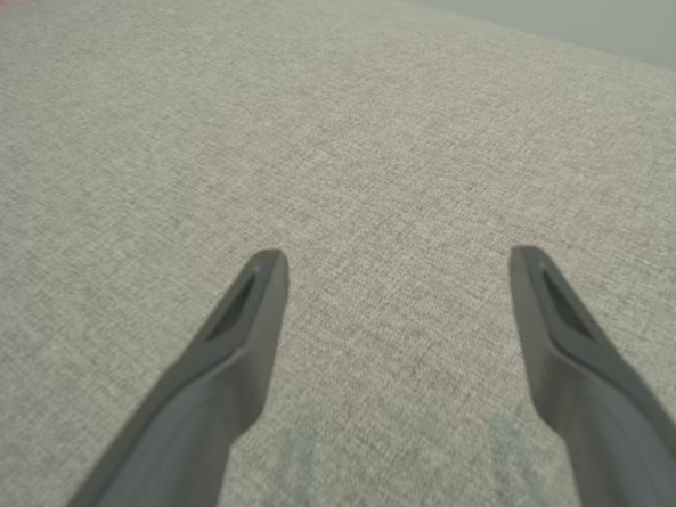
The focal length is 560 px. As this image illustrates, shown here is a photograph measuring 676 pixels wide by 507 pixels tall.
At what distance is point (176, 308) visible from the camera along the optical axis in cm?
15.9

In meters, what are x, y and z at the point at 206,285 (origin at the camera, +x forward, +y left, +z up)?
(0.164, 0.037, -0.009)

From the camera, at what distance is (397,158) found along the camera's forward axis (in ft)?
0.656

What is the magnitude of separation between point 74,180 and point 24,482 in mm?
111

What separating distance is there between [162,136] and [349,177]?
0.079 meters

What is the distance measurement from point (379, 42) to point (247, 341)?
0.731 ft

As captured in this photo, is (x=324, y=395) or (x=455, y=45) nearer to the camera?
(x=324, y=395)

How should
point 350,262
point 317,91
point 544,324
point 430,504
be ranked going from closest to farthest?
point 544,324 → point 430,504 → point 350,262 → point 317,91

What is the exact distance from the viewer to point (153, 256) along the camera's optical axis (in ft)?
0.572

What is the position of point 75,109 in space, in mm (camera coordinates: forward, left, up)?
(241, 110, 61)

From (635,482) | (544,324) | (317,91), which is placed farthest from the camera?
(317,91)

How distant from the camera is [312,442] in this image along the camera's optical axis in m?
0.129

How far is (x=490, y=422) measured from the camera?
0.129m

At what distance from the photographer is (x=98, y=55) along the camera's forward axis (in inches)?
10.92

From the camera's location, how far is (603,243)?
6.48 inches

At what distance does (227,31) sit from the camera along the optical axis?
0.955 ft

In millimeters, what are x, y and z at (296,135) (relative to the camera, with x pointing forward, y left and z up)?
(214, 15, 45)

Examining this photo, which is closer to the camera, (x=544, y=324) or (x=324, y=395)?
(x=544, y=324)

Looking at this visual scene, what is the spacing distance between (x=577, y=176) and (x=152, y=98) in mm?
175

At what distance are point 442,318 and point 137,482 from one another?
0.097m

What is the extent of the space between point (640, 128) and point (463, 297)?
0.386ft

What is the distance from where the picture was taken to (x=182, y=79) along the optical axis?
254mm

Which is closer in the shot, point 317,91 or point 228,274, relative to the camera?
point 228,274
